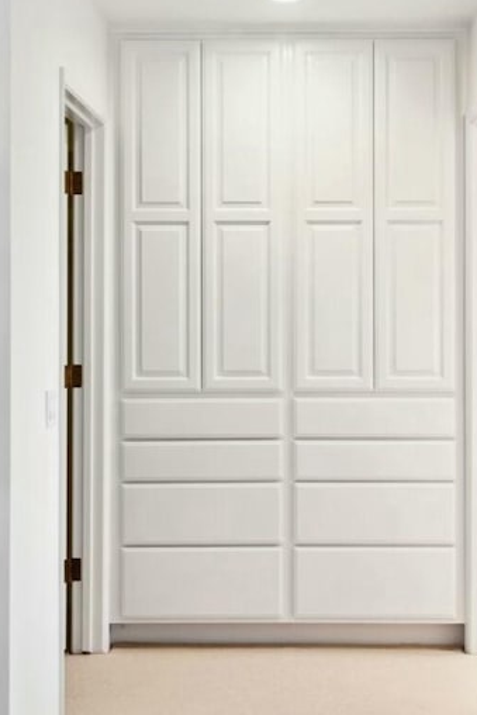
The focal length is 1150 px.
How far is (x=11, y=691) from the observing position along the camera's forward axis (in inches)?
126

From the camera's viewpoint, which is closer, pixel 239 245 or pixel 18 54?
pixel 18 54

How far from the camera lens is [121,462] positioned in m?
4.82

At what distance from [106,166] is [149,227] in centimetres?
31

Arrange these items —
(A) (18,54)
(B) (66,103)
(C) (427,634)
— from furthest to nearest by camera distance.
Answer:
(C) (427,634) > (B) (66,103) > (A) (18,54)

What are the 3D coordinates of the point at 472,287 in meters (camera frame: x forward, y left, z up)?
(4.65, -0.95, 0.28)

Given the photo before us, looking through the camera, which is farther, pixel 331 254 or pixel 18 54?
pixel 331 254

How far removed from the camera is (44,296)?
353 cm

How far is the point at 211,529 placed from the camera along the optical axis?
15.8ft

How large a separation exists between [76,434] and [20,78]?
1.80 m

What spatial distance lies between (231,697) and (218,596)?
65 centimetres

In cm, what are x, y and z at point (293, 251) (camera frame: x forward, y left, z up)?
(478, -23, 44)

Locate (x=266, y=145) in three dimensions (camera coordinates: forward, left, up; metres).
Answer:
(4.74, -0.12, 0.88)

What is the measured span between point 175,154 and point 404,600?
81.3 inches

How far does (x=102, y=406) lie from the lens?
4.68 metres

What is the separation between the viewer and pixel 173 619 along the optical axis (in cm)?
481

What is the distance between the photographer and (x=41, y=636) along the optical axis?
3.57 metres

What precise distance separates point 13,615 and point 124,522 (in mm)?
1617

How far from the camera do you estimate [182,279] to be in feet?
15.7

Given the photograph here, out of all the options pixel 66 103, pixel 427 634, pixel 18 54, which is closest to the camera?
pixel 18 54

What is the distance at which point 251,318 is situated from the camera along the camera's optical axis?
15.7 feet

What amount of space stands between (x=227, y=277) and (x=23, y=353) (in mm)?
1631
